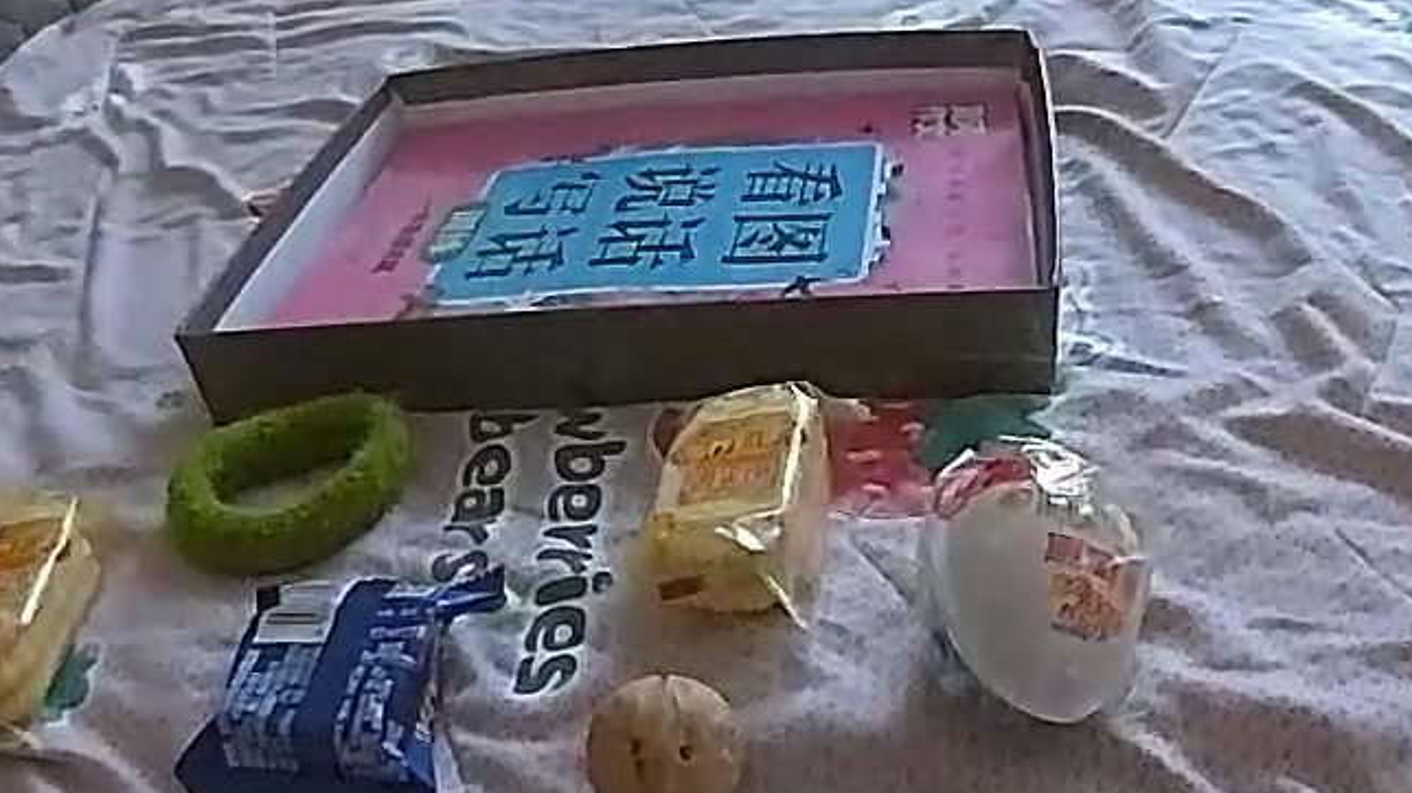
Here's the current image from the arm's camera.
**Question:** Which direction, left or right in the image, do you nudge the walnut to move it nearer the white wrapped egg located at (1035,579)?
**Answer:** right

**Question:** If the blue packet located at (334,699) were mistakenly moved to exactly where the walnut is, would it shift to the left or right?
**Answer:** right

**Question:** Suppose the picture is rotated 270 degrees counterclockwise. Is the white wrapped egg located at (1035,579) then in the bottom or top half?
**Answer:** bottom

